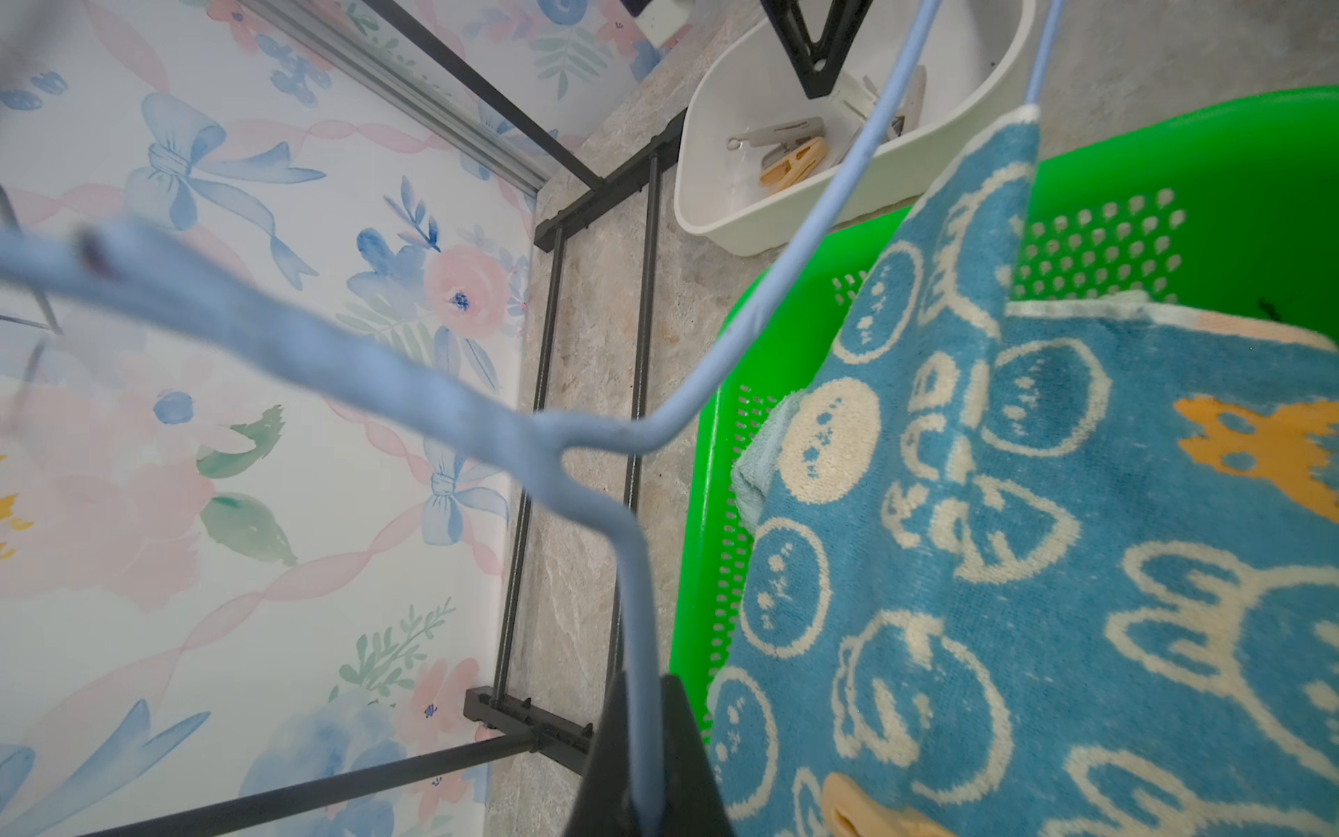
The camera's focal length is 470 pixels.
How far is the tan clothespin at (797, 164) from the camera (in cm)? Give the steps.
Actual span ≈ 5.9 cm
Endpoints: (763, 185), (827, 147)
Span in pixels = sqrt((827 - 763)^2 + (185 - 147)^2) = 74 px
Depth = focal length * actual span / span in pixels = 470 * 5.9 / 74 = 37.5 cm
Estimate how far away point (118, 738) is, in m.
0.368
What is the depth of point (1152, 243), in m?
0.186
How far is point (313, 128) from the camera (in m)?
0.586
